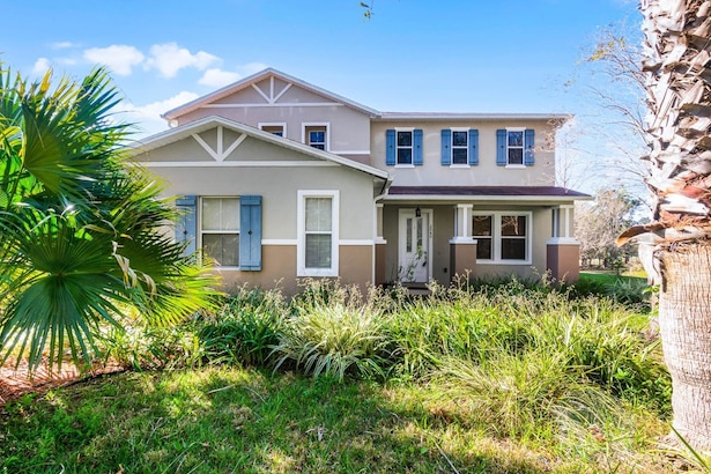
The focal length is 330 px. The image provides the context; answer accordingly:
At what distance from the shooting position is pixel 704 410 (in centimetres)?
240

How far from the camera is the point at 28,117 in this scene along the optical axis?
286 centimetres

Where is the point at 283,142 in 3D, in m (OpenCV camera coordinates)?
(-1.61, -2.12, 7.38)

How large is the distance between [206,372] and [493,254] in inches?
407

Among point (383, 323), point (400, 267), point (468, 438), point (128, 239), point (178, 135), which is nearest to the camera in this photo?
point (468, 438)

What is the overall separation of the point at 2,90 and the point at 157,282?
6.82 feet

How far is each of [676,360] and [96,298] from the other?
15.1 ft

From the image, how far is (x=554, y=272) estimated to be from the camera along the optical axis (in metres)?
10.5

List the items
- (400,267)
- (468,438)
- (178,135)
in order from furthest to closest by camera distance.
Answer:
(400,267) → (178,135) → (468,438)

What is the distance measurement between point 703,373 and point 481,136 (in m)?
11.0

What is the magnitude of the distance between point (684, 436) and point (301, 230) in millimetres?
6535

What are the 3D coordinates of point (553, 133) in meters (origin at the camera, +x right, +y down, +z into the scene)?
(7.02, -3.69, 11.68)

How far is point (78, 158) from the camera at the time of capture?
124 inches

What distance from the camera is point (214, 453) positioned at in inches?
104

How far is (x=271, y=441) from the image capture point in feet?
9.31

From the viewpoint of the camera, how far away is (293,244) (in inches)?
299

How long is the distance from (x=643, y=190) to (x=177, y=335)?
1121cm

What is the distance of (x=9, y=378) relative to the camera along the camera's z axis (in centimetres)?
374

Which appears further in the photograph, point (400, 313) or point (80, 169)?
point (400, 313)

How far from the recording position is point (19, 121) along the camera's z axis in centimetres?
314

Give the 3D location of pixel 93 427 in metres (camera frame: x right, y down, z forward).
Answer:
(-2.32, 1.68, 2.93)

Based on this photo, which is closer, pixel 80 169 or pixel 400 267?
pixel 80 169
